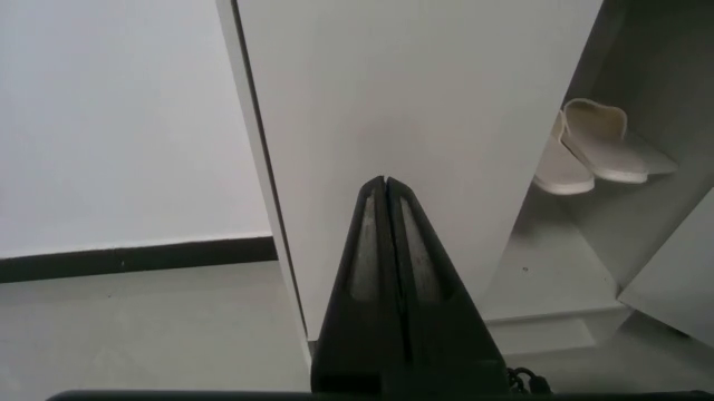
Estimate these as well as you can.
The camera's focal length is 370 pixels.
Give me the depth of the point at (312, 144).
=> ~30 cm
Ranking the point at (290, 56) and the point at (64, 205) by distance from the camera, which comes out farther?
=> the point at (64, 205)
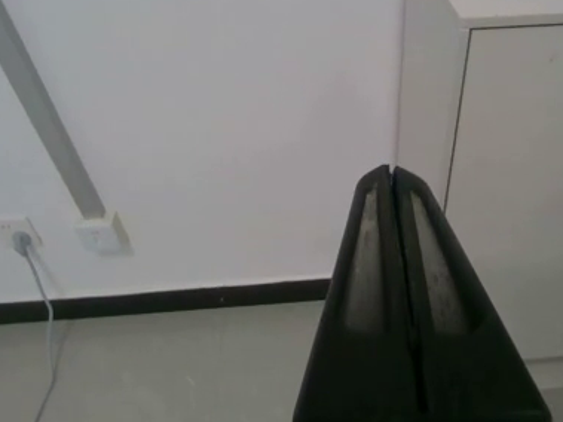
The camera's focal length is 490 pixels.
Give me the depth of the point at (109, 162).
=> ~94 cm
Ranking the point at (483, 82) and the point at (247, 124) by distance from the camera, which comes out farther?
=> the point at (247, 124)
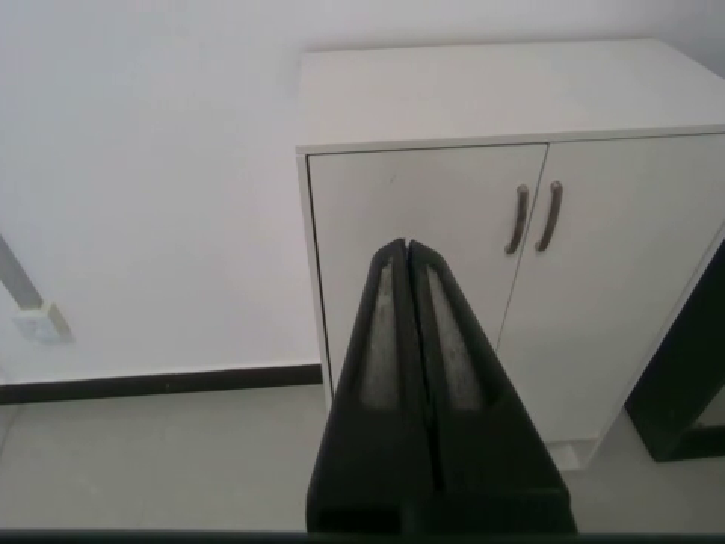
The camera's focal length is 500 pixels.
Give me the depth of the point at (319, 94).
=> ~59 cm
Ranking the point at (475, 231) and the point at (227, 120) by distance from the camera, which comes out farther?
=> the point at (227, 120)
